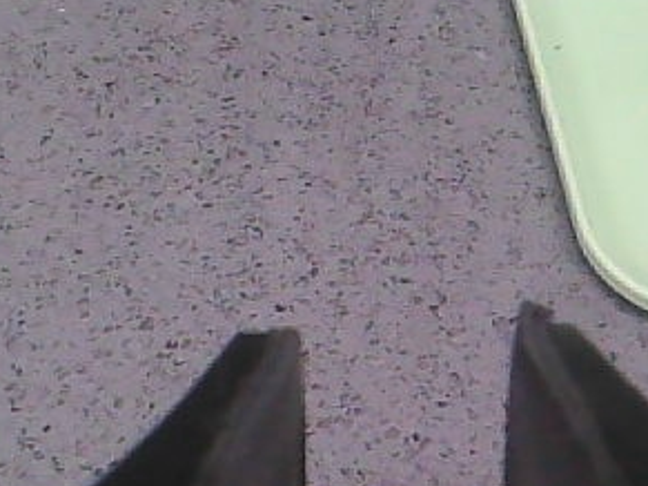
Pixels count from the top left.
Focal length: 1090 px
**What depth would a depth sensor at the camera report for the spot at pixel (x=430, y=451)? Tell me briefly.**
Its depth is about 11.5 in.

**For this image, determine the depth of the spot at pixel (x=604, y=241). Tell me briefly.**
The depth is 13.0 in.

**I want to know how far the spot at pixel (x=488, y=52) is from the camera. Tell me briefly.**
14.8 in, roughly.

